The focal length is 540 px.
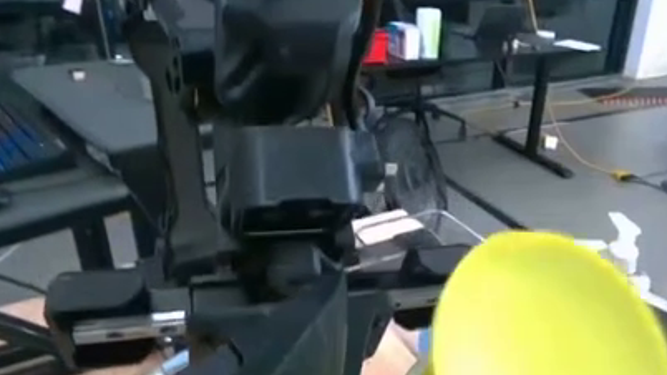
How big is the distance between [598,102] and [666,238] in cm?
226.1

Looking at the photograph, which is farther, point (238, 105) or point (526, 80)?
point (526, 80)

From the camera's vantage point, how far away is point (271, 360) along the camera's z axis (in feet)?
0.23

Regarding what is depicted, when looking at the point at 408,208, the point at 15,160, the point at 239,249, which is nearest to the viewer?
the point at 239,249

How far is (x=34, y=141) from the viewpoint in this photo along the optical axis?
1.11 meters

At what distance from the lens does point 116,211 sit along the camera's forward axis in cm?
98.9

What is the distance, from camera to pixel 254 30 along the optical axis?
0.736 ft

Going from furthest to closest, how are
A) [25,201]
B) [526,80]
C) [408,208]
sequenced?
1. [526,80]
2. [408,208]
3. [25,201]

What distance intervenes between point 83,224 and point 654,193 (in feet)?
9.96

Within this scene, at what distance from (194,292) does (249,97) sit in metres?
0.09

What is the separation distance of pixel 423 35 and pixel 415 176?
659mm

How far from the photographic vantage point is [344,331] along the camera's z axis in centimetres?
9.9

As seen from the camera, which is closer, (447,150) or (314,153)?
(314,153)

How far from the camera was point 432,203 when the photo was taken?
2.46m

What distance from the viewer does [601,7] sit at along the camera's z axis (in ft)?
16.28

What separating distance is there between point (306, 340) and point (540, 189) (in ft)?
10.45

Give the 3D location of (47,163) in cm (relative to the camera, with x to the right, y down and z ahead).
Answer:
(-50.2, -4.2, 103.3)

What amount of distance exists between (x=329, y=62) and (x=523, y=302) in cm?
18.8

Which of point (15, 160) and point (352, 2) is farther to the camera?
point (15, 160)

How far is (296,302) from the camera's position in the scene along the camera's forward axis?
0.09 m

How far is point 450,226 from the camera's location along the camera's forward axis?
2.59m

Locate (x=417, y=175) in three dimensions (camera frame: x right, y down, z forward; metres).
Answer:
(0.392, -0.057, 2.460)

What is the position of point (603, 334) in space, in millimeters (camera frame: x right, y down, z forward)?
(31, 17, 58)
